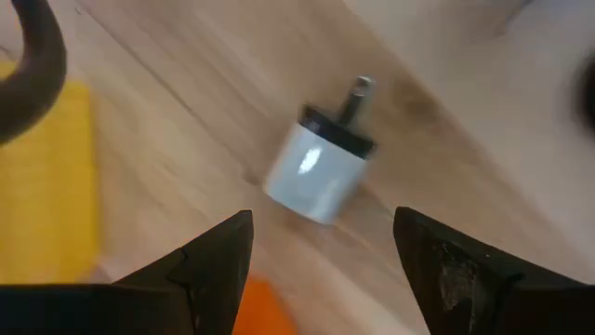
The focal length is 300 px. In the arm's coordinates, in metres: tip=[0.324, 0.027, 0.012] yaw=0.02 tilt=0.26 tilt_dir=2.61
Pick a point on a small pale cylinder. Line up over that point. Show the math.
Small pale cylinder: at (316, 172)
Going straight down, the gripper lands at: (327, 222)
Gap right in the picture ≈ -0.004 m
Gap up in the picture ≈ 0.020 m
Picture right, in the arm's axes = (cos(yaw), sin(yaw)) = (cos(0.02), sin(0.02)) = (1.000, 0.020)
Picture up, in the arm's axes = (-sin(yaw), cos(yaw)) = (-0.020, 1.000)
Move = gap right · picture right + gap up · picture up = -0.004 · (1.000, 0.020) + 0.020 · (-0.020, 1.000) = (-0.004, 0.020) m
New position = tip + move = (0.324, 0.027) + (-0.004, 0.020) = (0.320, 0.047) m
Length of the move = √((-0.004)² + 0.020²) = 0.02040 m
Lined up already (within 0.02 m)? 0.02040 ≥ 0.02, so no
